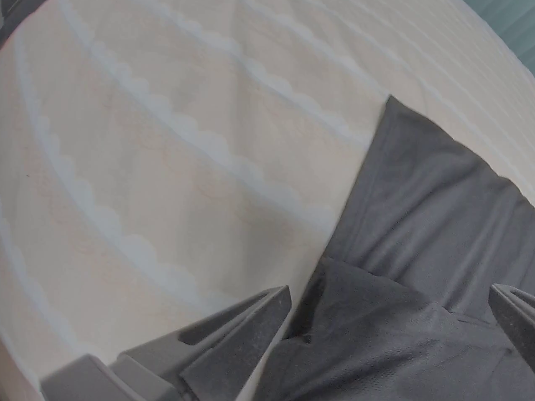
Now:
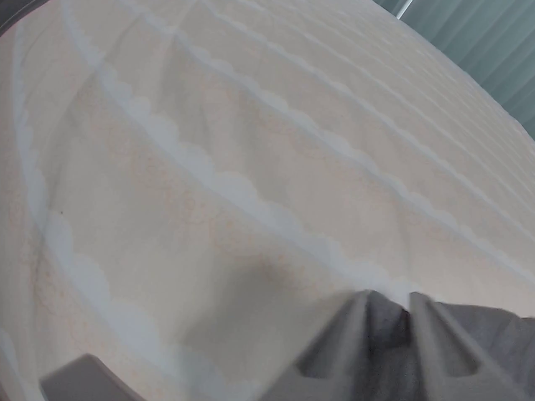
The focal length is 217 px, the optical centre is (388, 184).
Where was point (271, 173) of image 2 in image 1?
[360, 59]
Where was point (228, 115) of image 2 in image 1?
[333, 30]
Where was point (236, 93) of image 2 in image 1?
[332, 20]
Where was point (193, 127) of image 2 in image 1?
[318, 33]
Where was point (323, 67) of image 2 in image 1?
[374, 9]
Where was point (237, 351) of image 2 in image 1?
[353, 118]
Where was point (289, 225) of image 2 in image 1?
[371, 80]
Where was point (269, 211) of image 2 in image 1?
[362, 73]
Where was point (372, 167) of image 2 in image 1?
[407, 67]
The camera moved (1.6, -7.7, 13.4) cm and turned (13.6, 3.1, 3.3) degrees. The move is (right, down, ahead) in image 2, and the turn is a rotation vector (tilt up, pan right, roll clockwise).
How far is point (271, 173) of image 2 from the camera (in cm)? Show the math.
Match in image 1: (360, 59)
Lens distortion: too large to triangulate
Depth by eye ≈ 11.6 cm
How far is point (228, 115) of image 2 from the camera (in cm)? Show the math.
Match in image 1: (333, 30)
Lens distortion: too large to triangulate
Depth by eye ≈ 11.7 cm
